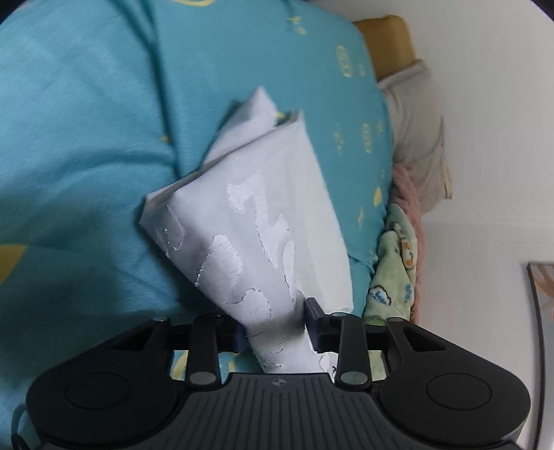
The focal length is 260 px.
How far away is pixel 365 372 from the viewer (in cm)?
6.3

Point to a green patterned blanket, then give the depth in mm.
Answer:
(391, 270), 686 mm

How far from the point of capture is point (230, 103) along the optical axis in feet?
0.57

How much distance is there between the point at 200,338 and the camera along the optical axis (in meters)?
0.08

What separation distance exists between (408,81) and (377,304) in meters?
0.80

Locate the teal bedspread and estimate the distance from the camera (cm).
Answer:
(87,121), 8.6 cm

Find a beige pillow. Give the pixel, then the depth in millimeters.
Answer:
(416, 138), 844 millimeters

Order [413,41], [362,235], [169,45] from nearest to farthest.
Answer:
[169,45]
[362,235]
[413,41]

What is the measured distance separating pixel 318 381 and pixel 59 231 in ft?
0.39

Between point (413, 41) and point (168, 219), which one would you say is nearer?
point (168, 219)

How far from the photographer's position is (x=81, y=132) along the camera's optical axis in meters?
0.08

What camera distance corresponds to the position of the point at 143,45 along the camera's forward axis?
10.3cm

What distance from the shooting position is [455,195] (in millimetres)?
1126

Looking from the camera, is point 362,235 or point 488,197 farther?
point 488,197

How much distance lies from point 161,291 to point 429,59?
1.23 m

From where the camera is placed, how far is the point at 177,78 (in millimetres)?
127

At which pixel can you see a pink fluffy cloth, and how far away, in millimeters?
[412,208], 850 millimeters

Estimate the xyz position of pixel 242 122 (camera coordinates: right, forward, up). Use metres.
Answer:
(-0.026, 0.159, 0.080)

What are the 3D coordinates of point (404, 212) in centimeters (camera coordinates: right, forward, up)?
(43.5, 83.3, 10.7)

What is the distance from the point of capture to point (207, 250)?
4.38 inches

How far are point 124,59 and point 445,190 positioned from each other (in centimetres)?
132.5
